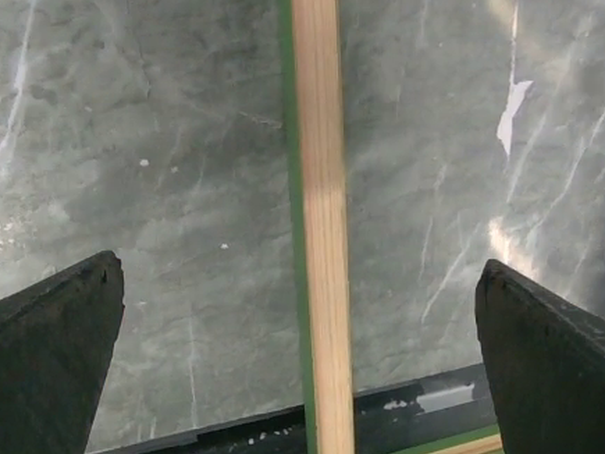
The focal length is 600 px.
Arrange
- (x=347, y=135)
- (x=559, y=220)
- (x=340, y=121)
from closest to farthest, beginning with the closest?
1. (x=340, y=121)
2. (x=347, y=135)
3. (x=559, y=220)

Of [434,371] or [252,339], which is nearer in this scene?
[252,339]

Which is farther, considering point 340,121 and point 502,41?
point 502,41

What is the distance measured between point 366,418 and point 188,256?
11.5cm

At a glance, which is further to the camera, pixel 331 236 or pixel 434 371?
pixel 434 371

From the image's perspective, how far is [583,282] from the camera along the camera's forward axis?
291 millimetres

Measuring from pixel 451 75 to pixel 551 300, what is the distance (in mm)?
142

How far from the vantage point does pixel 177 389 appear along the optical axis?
0.251m

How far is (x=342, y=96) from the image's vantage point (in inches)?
8.83

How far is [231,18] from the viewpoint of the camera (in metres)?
0.206

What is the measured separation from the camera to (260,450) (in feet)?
0.888

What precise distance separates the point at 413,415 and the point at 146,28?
0.206 m

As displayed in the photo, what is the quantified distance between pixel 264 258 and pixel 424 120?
0.277 feet

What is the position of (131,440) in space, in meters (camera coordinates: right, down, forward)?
(-0.070, 0.088, 0.254)

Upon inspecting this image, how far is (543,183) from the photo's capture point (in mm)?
263

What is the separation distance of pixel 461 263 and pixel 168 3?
6.38 inches

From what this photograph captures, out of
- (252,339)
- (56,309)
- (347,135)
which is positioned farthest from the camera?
(252,339)

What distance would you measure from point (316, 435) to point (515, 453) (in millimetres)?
146

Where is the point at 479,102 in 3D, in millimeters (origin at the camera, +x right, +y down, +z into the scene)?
(73, -51, 242)

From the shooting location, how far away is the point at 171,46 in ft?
0.669

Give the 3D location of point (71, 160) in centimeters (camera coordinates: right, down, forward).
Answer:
(-7.9, -2.3, 20.9)

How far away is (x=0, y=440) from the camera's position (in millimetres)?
96

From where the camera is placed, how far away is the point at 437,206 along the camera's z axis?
0.831 ft
